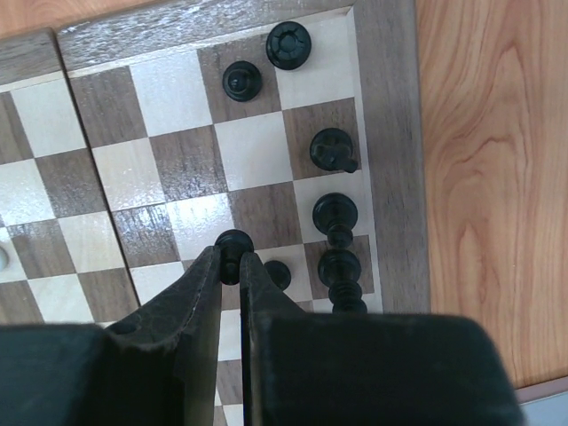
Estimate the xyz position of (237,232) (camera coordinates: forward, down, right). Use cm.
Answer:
(15.0, 0.8, -1.9)

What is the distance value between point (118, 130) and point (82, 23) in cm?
4.5

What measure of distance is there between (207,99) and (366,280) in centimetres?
11.0

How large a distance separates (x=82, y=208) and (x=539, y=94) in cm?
21.6

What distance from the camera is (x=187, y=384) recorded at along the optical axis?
7.7 cm

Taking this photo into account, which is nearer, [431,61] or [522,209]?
[431,61]

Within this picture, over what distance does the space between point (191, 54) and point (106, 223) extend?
0.088 meters

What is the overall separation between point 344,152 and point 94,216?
0.395 ft

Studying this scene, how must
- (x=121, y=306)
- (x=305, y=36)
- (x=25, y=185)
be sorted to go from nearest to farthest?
(x=305, y=36) < (x=25, y=185) < (x=121, y=306)

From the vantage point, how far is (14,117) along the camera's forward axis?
160 millimetres

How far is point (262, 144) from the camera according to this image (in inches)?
6.45

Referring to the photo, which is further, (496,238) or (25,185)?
(496,238)

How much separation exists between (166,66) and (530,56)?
6.18 inches

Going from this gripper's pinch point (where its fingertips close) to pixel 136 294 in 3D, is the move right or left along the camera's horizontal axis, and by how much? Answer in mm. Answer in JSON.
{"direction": "left", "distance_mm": 55}

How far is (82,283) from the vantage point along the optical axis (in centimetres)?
18.9

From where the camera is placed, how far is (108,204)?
17.4 cm

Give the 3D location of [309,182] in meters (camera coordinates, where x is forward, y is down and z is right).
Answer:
(0.169, -0.013, 0.011)

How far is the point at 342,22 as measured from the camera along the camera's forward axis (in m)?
0.148

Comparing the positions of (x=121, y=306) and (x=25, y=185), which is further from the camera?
(x=121, y=306)

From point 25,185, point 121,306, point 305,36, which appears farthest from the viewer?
point 121,306

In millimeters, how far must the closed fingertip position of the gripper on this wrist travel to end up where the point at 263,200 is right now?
35

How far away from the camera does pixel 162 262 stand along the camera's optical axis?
18.3 cm

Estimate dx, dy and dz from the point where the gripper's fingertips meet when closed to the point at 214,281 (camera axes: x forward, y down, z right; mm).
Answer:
(-23, 6, -2)

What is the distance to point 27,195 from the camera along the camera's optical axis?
173 millimetres

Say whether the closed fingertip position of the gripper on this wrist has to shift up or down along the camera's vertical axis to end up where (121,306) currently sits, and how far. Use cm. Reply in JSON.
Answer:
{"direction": "down", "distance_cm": 3.2}

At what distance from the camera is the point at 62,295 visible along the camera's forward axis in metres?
0.191

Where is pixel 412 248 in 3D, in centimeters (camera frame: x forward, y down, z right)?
(17.9, 1.6, 5.8)
